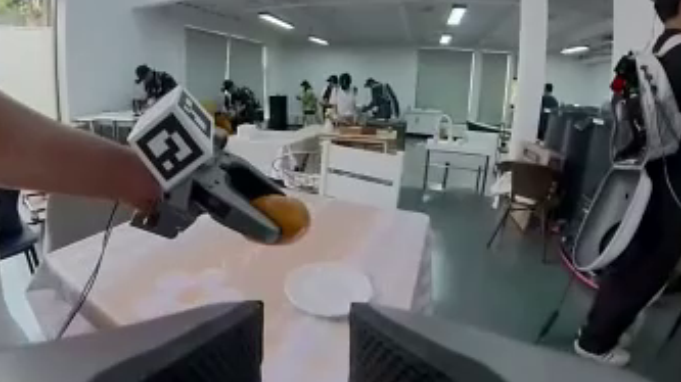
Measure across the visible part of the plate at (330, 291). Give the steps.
Real size ≈ 15.5 cm
Opposite edges: (285, 291), (373, 291)
Size in the image = 373 - 285 = 88 px
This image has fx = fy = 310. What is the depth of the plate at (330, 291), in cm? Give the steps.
Distance = focal length · real size / size in the image = 310 · 15.5 / 88 = 54.6 cm
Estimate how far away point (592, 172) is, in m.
1.634
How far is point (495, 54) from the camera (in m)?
5.355
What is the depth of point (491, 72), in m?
5.453
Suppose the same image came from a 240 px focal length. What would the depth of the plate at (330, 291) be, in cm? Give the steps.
Distance = focal length · real size / size in the image = 240 · 15.5 / 88 = 42.3 cm
